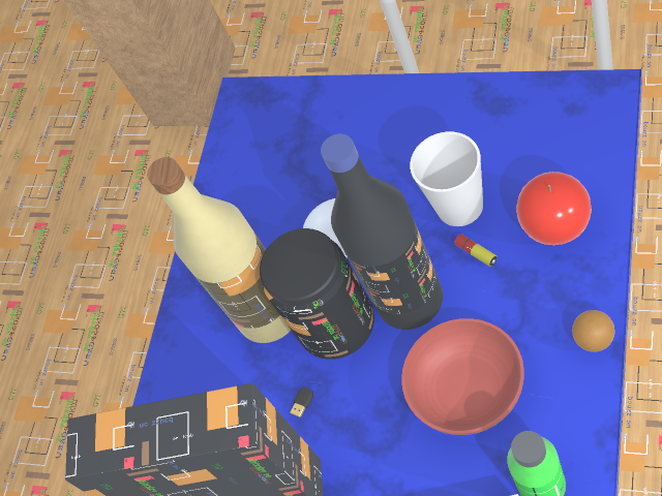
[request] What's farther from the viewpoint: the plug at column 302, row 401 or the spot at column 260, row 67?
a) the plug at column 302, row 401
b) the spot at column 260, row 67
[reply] b
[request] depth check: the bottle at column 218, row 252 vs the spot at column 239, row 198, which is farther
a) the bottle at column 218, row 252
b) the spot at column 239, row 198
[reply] b
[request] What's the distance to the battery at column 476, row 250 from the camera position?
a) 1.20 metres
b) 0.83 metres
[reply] a
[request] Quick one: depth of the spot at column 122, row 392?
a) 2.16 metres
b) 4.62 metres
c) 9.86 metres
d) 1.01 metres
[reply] a
